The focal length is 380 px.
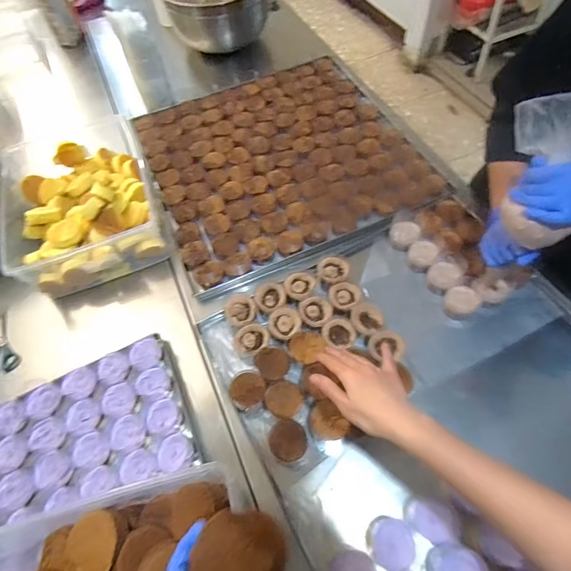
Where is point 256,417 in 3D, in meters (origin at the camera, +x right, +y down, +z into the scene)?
(-0.048, 0.215, 0.629)

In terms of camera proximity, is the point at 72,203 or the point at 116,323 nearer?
the point at 116,323

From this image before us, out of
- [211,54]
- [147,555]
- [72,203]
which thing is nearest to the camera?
[147,555]

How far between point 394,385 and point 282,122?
0.748 meters

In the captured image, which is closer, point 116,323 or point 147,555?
point 147,555

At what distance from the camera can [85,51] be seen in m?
1.274

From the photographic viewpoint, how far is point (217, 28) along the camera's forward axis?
1.125 m

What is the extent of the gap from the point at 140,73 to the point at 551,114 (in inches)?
35.26

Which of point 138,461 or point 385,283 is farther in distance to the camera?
point 385,283

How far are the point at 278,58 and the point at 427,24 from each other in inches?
51.16

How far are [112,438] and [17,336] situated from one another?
12.37 inches

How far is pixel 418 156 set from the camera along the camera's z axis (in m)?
0.879

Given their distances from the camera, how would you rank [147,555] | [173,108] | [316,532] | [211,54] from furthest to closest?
[211,54]
[173,108]
[316,532]
[147,555]

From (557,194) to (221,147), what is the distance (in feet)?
2.297

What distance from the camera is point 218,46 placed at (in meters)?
1.157

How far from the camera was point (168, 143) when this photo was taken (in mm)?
935

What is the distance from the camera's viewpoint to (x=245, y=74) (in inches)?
47.02

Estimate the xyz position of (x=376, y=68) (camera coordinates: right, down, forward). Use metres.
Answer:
(0.559, -1.323, 2.352)

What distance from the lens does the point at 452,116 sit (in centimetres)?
203.5

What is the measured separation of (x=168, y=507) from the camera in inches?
18.03

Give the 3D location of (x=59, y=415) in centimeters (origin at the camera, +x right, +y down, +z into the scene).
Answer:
(-36.5, 20.9, 62.1)

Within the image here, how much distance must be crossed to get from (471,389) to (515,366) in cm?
9.4

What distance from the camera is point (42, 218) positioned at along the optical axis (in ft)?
2.520
